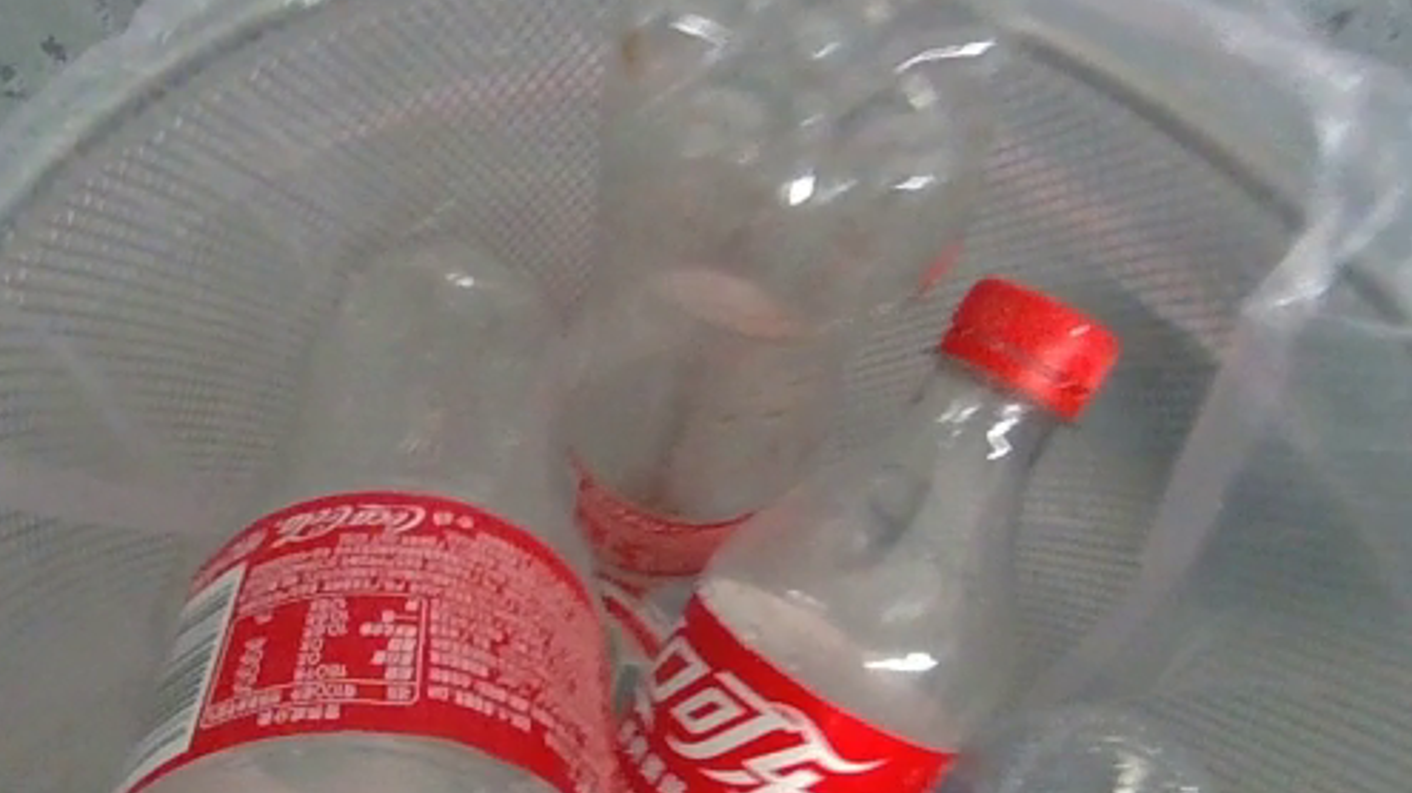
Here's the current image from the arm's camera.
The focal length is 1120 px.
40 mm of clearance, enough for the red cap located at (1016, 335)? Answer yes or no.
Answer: Yes
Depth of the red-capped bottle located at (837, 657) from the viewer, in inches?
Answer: 8.3
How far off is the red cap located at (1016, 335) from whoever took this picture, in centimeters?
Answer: 20.6
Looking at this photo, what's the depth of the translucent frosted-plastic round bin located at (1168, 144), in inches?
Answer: 8.0
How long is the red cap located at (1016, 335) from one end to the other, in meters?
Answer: 0.029
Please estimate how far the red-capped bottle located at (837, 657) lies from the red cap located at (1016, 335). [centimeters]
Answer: 6.9
